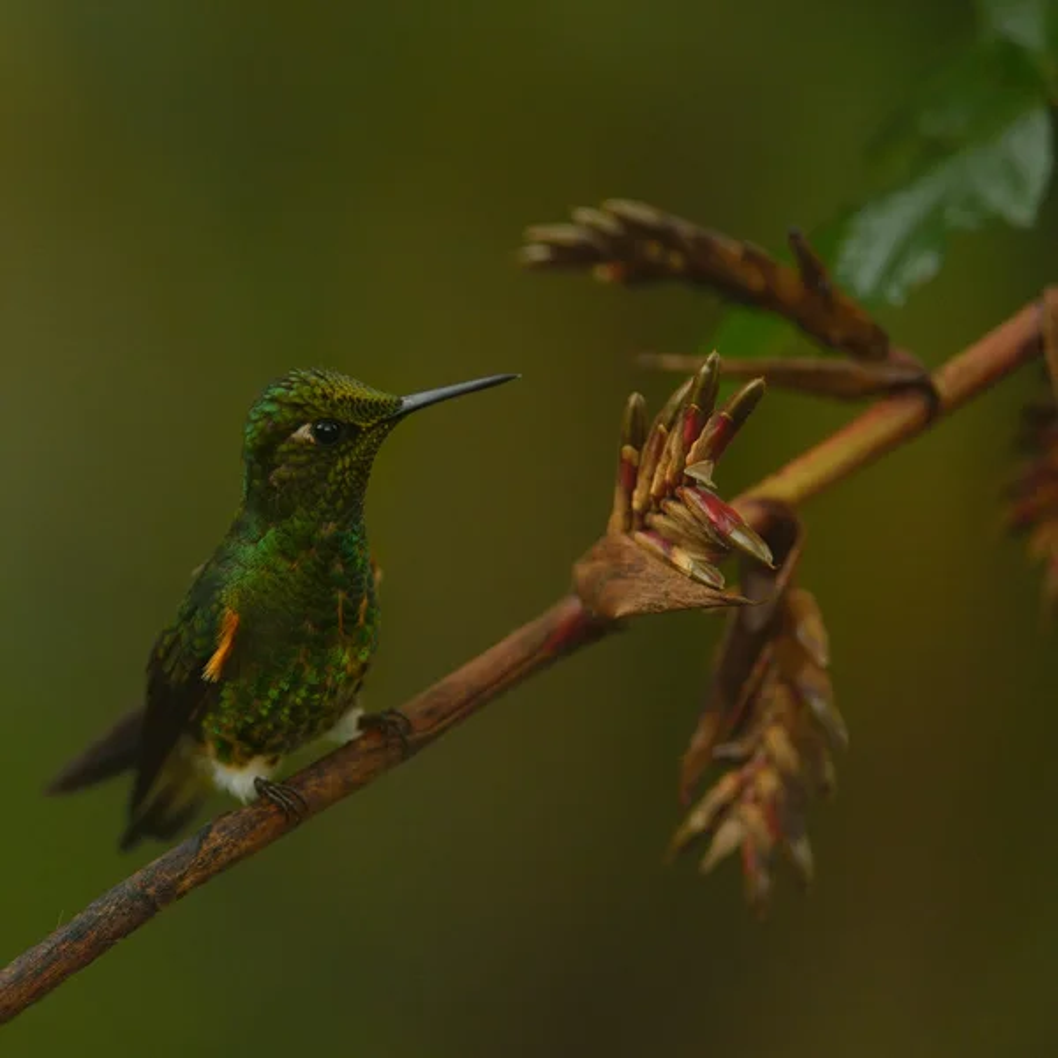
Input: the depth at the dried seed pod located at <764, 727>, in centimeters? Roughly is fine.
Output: That's 27 centimeters.
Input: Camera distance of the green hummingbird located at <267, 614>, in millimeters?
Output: 315 millimeters, roughly.
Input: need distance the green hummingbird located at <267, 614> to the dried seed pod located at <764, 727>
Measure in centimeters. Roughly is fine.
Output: approx 9 centimeters
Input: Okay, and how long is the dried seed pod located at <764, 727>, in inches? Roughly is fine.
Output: I'd say 2 inches.
